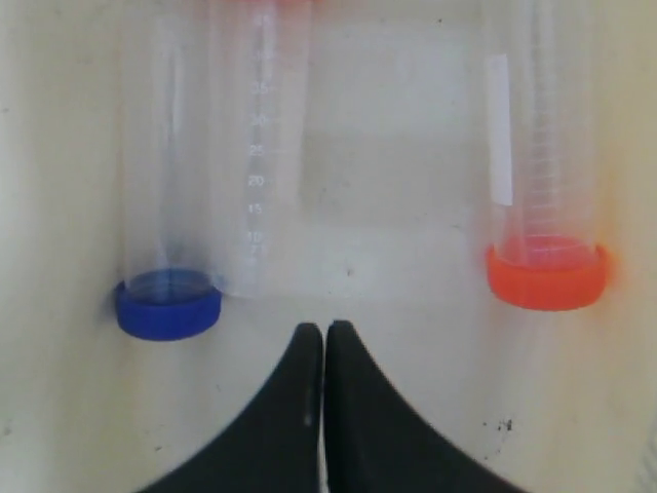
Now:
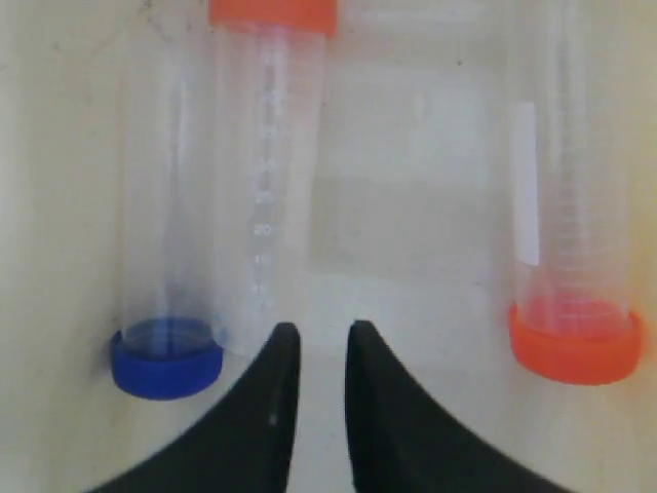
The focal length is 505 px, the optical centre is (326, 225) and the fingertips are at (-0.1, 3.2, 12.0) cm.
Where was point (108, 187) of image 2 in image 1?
[106, 147]
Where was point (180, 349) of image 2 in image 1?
[180, 296]
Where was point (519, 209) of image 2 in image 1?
[495, 154]
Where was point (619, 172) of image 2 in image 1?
[586, 116]
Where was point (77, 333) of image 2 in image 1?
[83, 281]
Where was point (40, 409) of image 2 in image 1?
[53, 348]
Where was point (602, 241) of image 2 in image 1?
[570, 180]
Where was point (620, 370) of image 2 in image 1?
[587, 296]
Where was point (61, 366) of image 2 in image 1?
[70, 310]
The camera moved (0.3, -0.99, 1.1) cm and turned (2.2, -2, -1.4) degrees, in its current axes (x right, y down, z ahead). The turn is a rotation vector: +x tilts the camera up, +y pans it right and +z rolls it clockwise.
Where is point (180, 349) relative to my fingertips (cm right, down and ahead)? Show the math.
Match in image 1: (180, 296)
Lens distortion: small
Corrected for the turn = (180, 296) rotated by (-2.2, 2, 1.4) degrees = (196, 312)
Disparity in y = 312 − 349 = -37 px
Pixels from centre = 312 − 225 = 87 px
Depth = (focal length × move down − pixels from centre × move ahead) ÷ disparity = (505 × (-0.99) − 87 × 1.1) ÷ (-37) = (-499.95 − 95.7) ÷ (-37) = -595.65 ÷ (-37) = 16.1 cm
Right of the camera = (x − centre x) × depth ÷ focal length = (180 − 326) × 16.1 ÷ 505 = -4.7 cm
Down from the camera = (y − centre y) × depth ÷ focal length = (349 − 225) × 16.1 ÷ 505 = 4.0 cm
From the fingertips = (right, down, depth) − fingertips = (-4.7, 4.0, 16.1) − (-0.1, 3.2, 12.0) = (-4.6, 0.8, 4.1) cm
Between the fingers? no
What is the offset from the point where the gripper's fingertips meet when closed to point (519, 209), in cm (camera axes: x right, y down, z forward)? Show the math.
Match in image 1: (495, 154)
Lens distortion: small
Corrected for the turn = (495, 154) rotated by (-2.2, 2, 1.4) degrees = (515, 177)
Disparity in y = 177 − 209 = -32 px
Pixels from centre = 177 − 225 = -48 px
Depth = (focal length × move down − pixels from centre × move ahead) ÷ disparity = (505 × (-0.99) − (-48) × 1.1) ÷ (-32) = (-499.95 − (-52.8)) ÷ (-32) = -447.15 ÷ (-32) = 14.0 cm
Right of the camera = (x − centre x) × depth ÷ focal length = (519 − 326) × 14.0 ÷ 505 = 5.4 cm
Down from the camera = (y − centre y) × depth ÷ focal length = (209 − 225) × 14.0 ÷ 505 = -0.4 cm
From the fingertips = (right, down, depth) − fingertips = (5.4, -0.4, 14.0) − (-0.1, 3.2, 12.0) = (5.5, -3.6, 2.0) cm
Between the fingers? no
